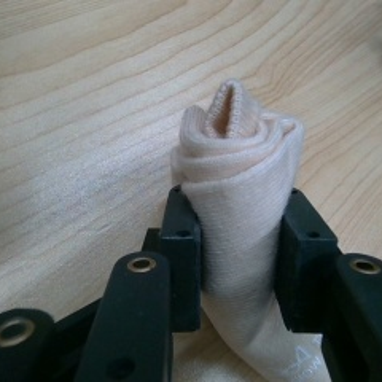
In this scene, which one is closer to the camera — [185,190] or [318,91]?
[185,190]

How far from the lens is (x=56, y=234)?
4.45 inches

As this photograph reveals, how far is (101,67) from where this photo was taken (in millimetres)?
147

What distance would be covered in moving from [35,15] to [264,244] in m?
0.139

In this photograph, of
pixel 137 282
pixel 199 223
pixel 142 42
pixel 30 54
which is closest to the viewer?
pixel 137 282

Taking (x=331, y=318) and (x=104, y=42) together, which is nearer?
(x=331, y=318)

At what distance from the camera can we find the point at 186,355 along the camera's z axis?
0.343 feet

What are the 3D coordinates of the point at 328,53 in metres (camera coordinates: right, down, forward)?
(0.080, -0.080, 0.198)

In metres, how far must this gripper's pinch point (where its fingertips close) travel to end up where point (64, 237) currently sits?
0.054

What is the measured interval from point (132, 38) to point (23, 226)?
9.8 centimetres

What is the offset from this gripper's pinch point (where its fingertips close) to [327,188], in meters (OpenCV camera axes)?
(0.049, -0.009, 0.041)

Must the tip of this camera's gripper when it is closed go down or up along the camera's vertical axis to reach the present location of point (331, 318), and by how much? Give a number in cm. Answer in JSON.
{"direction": "down", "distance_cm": 2.0}

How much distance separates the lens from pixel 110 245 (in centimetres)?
11.6

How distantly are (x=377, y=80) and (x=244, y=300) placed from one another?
0.177m

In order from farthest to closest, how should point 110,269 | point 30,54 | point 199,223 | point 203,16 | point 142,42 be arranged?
1. point 203,16
2. point 142,42
3. point 30,54
4. point 110,269
5. point 199,223

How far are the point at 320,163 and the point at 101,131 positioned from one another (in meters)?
0.099

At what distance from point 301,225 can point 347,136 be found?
0.113 metres

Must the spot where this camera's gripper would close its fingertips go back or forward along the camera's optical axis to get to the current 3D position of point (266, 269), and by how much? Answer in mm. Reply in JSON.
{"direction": "back", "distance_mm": 26}

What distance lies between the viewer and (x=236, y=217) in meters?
0.082

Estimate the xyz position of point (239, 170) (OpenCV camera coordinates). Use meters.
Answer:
(0.011, -0.005, 0.081)

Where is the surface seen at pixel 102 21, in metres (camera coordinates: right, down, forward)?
(-0.040, -0.078, 0.159)

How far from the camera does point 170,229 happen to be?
7.9 centimetres

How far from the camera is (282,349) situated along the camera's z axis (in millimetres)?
93

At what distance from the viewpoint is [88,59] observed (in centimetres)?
14.7

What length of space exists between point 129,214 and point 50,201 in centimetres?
2.7

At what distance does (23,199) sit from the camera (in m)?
0.115
